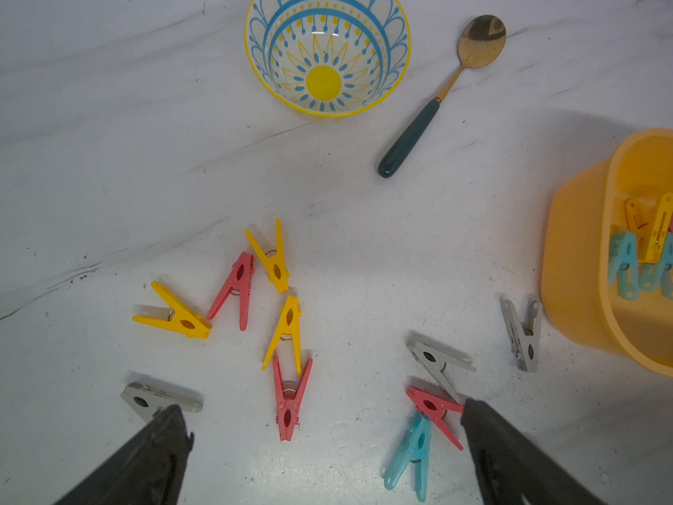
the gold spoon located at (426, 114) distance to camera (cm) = 24.9
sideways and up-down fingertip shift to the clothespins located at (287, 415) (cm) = 2.1 to the left and 11.0 down
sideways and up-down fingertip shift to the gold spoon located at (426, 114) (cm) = 9.8 to the right and 7.7 up
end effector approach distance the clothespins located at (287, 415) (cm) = 7.6
